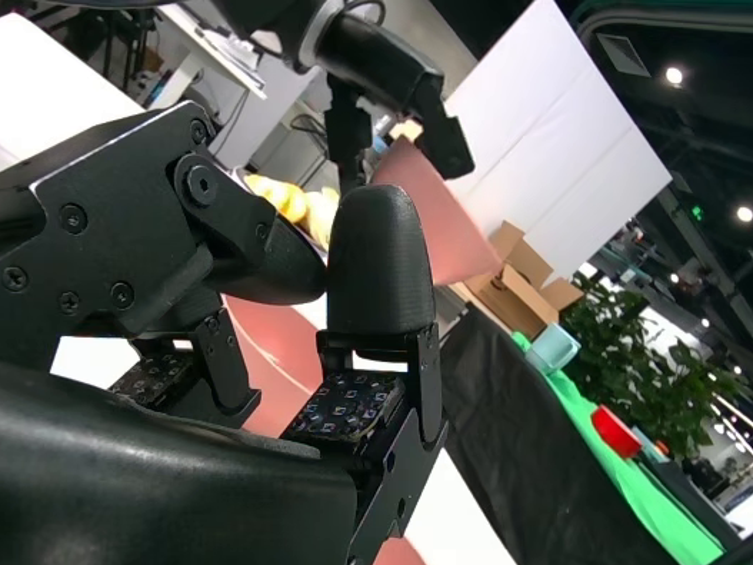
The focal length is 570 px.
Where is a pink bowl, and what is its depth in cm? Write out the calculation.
Location: (460, 253)
Endpoints: (389, 150), (470, 276)
Span in pixels = sqrt((470 - 389)^2 + (276 - 150)^2) = 150 px
True span ≈ 11.0 cm
Depth = focal length * true span / span in pixels = 570 * 11.0 / 150 = 41.8 cm
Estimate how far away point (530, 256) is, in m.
2.443
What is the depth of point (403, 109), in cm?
37.1
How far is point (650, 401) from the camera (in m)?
3.850
